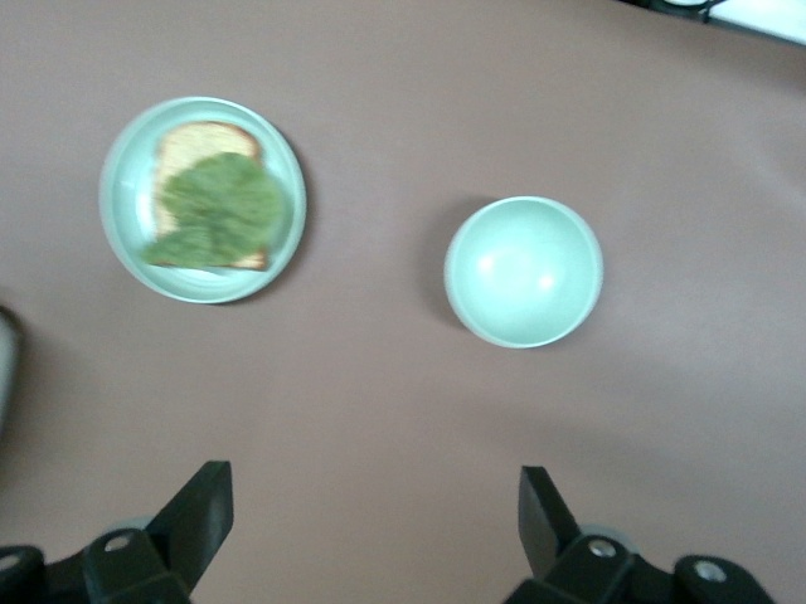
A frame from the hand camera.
Based on the wrist camera, what up or down move of the end effector aligns it with the paler mint bowl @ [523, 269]?
Options: 7.1 centimeters up | 7.1 centimeters down
Answer: 7.1 centimeters up
Project the fingertip-to-paler mint bowl vector onto the approach axis: how long is it?
Options: 20.1 centimeters | 32.5 centimeters
Answer: 32.5 centimeters
Sideways adjustment for the paler mint bowl?
Options: 12.4 centimeters left | 12.4 centimeters right
Answer: 12.4 centimeters right
